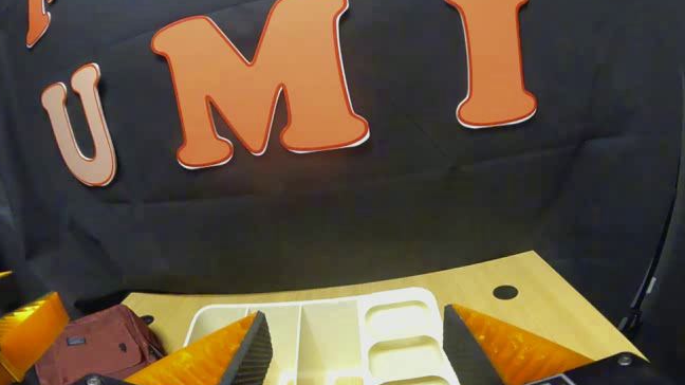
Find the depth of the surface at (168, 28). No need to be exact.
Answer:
Approximately 45 centimetres.
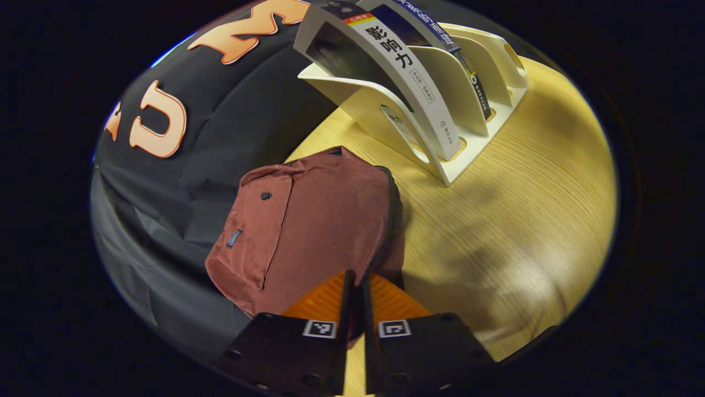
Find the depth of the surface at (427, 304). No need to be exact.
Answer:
Approximately 15 centimetres.
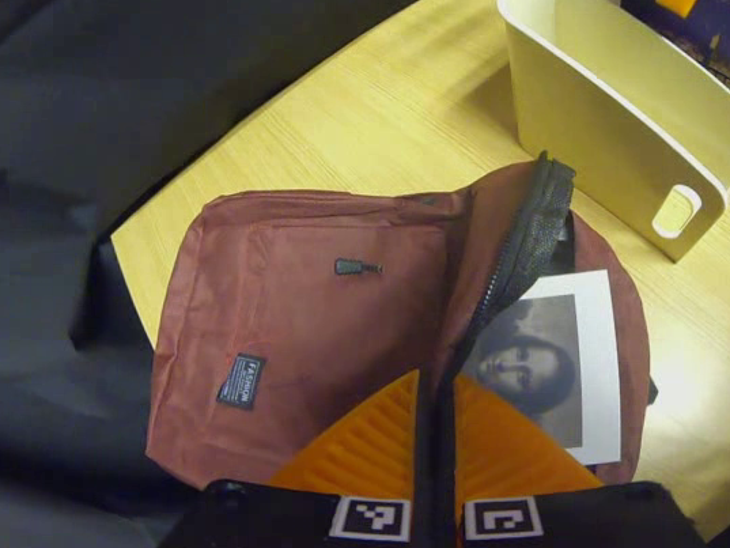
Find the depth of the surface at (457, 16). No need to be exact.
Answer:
Approximately 52 centimetres.
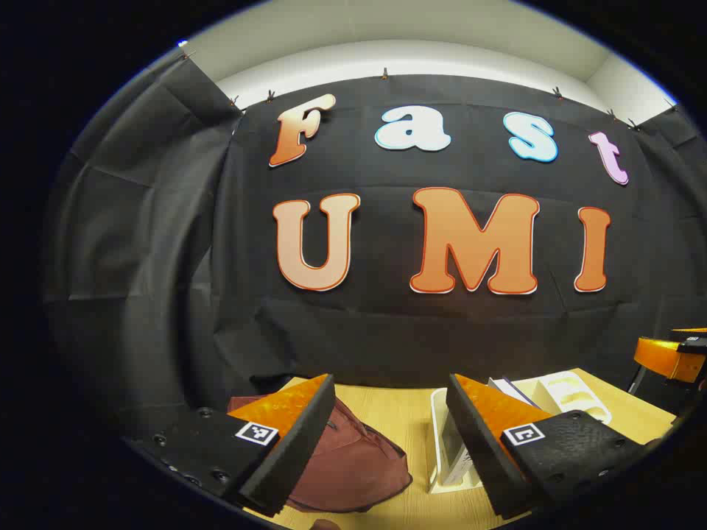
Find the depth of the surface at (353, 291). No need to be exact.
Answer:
Approximately 70 centimetres.
